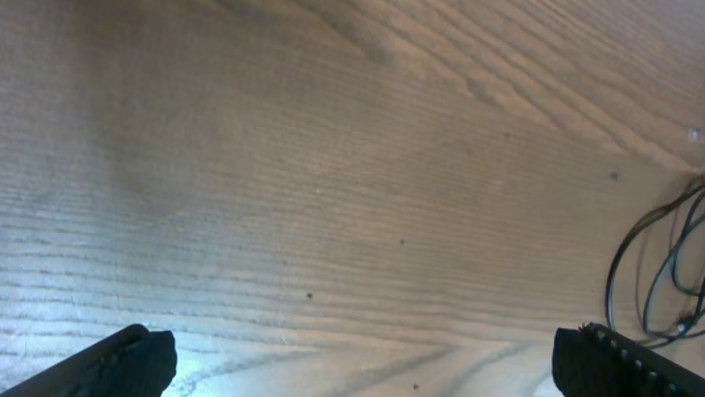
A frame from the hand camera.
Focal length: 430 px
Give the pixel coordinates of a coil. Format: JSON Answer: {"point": [685, 262]}
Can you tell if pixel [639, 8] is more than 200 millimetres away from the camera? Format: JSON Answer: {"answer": true}
